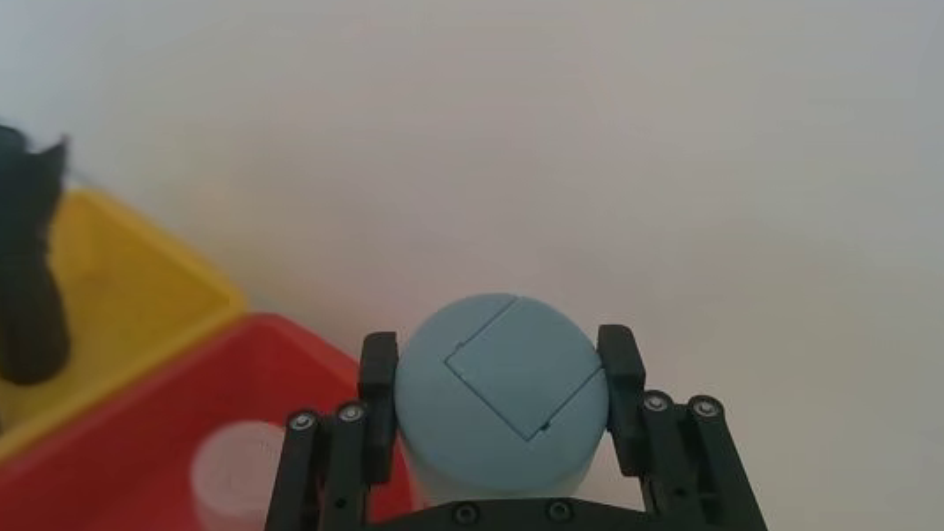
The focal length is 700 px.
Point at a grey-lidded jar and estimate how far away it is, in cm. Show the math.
Location: (496, 385)
Endpoints: (395, 398), (607, 392)
Size in the image = √((607 - 395)² + (398 - 392)²) = 212 px
Actual size ≈ 4.6 cm
Depth = focal length × actual size / size in the image = 700 × 4.6 / 212 = 15.2 cm
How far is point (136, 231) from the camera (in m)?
0.421
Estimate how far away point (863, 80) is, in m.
0.247
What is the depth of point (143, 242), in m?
0.420
